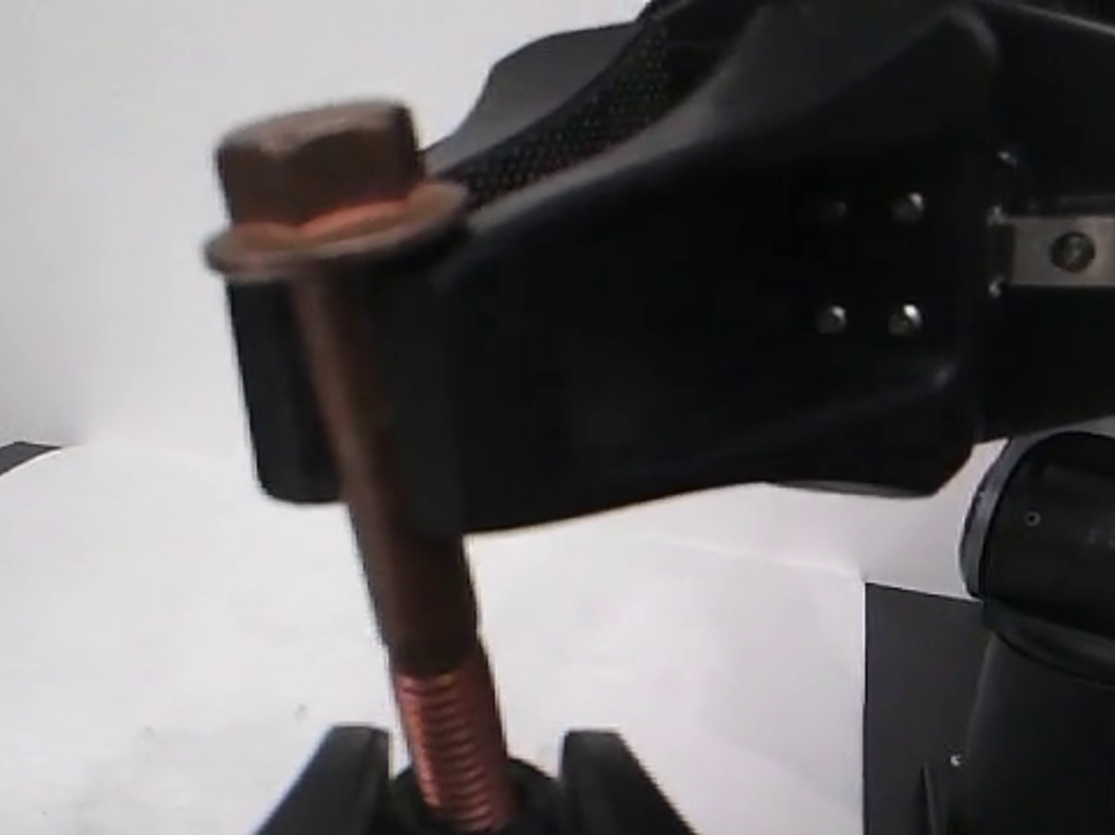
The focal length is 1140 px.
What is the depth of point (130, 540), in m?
0.74
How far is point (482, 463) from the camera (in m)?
0.09
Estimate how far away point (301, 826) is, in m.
0.09
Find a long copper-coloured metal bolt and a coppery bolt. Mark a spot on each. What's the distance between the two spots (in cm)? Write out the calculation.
Long copper-coloured metal bolt: at (331, 195), depth ≈ 8.5 cm
Coppery bolt: at (297, 167), depth ≈ 8.4 cm
Offset in the image plane ≈ 0.3 cm
Depth offset = 8.5 - 8.4 = 0.1 cm
Total distance = √(offset in the image plane² + depth offset²) = √(0.3² + 0.1²) = 0.3 cm
